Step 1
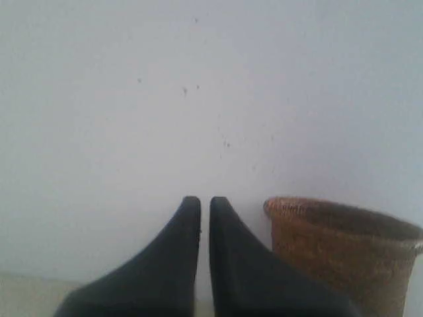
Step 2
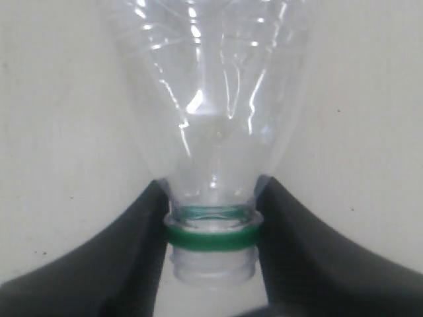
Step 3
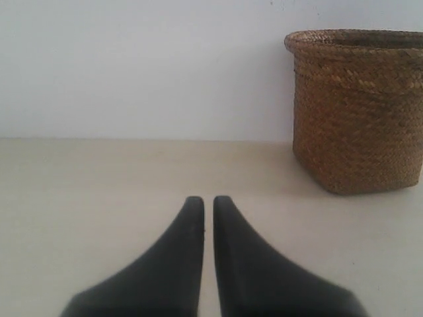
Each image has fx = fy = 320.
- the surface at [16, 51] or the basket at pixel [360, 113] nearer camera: the basket at pixel [360, 113]
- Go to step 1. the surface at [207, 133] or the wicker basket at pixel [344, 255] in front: the wicker basket at pixel [344, 255]
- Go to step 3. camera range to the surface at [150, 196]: 50 cm
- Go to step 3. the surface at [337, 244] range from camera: 41 cm
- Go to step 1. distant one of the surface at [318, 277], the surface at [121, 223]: the surface at [121, 223]
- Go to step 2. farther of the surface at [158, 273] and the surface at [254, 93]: the surface at [254, 93]
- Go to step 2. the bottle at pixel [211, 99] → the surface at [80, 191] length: 7 cm
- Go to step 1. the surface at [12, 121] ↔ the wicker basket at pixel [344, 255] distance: 66 cm
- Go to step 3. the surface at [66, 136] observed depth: 69 cm
